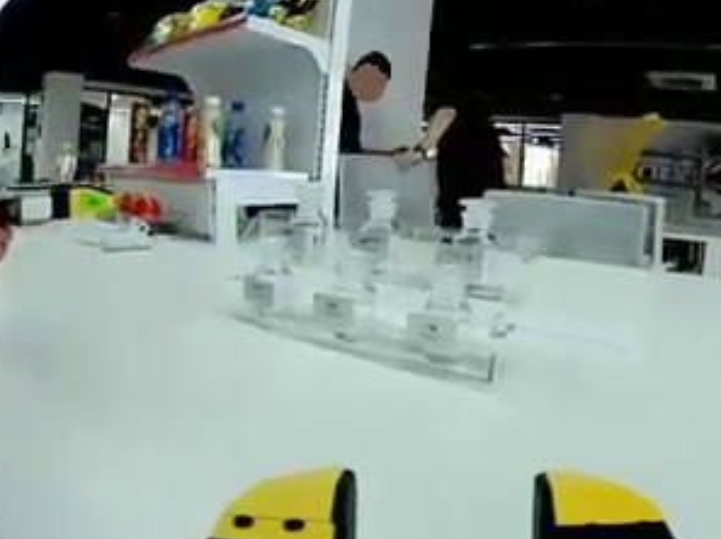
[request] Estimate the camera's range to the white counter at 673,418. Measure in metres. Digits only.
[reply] 0.346
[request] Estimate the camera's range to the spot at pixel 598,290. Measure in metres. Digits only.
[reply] 0.820
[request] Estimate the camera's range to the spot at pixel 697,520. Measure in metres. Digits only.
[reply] 0.219
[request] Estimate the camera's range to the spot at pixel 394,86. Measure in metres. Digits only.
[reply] 3.591
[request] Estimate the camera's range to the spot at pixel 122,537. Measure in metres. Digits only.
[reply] 0.215
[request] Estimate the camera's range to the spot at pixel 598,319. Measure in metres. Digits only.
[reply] 0.641
